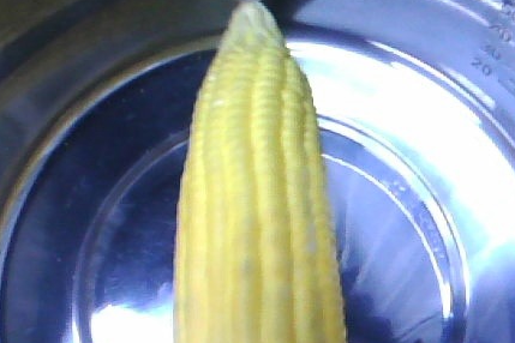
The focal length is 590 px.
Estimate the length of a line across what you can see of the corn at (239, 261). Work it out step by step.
Physical size ≈ 3.6 cm
Edge pixels: (174, 261), (337, 261)
Apparent size = 337 - 174 = 163 px
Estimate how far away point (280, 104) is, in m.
0.137
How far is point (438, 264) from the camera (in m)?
0.191
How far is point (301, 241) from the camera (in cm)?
12.3
